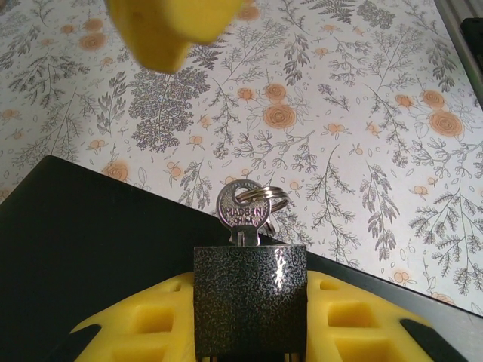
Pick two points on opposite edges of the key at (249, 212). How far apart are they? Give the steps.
Real size ~ 1.6 cm
Opposite edges: (217, 212), (270, 212)
Size in pixels = 270 - 217 = 53 px
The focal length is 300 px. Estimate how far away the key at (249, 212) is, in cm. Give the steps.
Depth = focal length * real size / size in pixels = 300 * 1.6 / 53 = 9.1 cm
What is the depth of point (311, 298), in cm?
7.3
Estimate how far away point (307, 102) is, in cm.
37.2
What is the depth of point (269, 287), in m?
0.076
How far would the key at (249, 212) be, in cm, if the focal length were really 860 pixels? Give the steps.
Depth = focal length * real size / size in pixels = 860 * 1.6 / 53 = 26.0 cm
